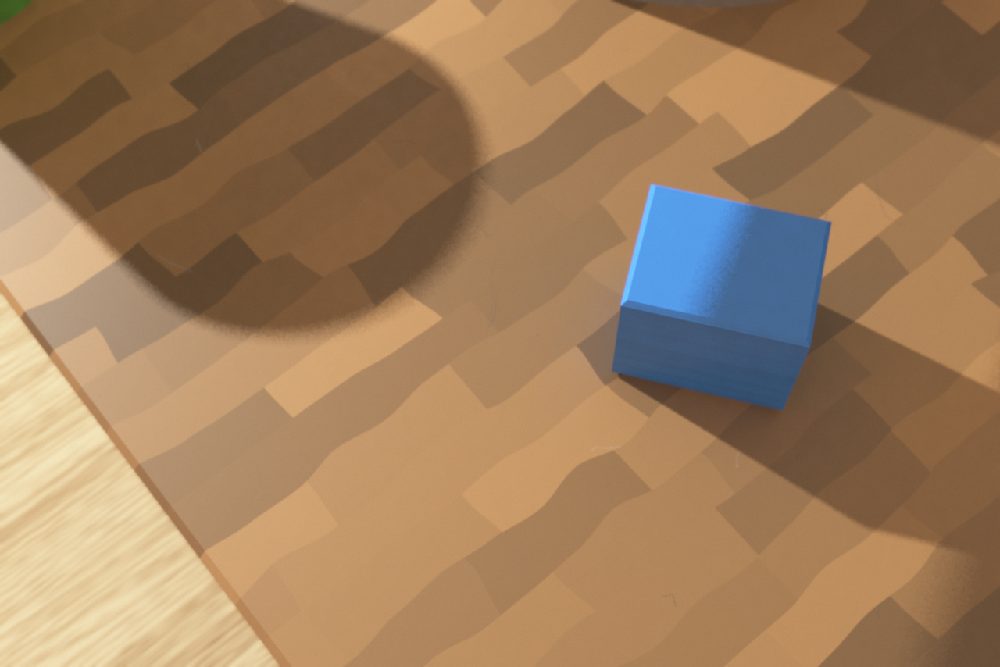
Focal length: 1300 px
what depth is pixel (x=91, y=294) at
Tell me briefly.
The depth is 34.3 cm.
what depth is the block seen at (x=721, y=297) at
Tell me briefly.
The depth is 29.7 cm.
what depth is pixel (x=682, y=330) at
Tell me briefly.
The depth is 30.1 cm.
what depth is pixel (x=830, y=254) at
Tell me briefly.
The depth is 34.5 cm.
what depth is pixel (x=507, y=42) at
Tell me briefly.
The depth is 38.0 cm.
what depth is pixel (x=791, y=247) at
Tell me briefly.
The depth is 30.3 cm.
